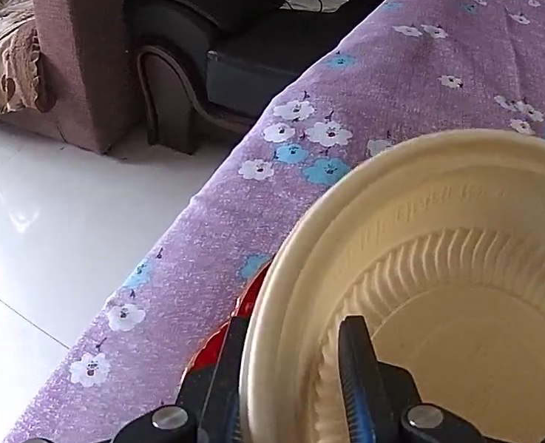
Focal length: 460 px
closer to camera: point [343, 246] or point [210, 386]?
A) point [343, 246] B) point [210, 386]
B
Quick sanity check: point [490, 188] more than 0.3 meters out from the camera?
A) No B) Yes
A
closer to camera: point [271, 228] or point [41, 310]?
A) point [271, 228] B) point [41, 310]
A
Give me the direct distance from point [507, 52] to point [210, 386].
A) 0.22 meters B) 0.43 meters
B
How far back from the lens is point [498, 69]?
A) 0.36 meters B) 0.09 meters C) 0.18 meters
A
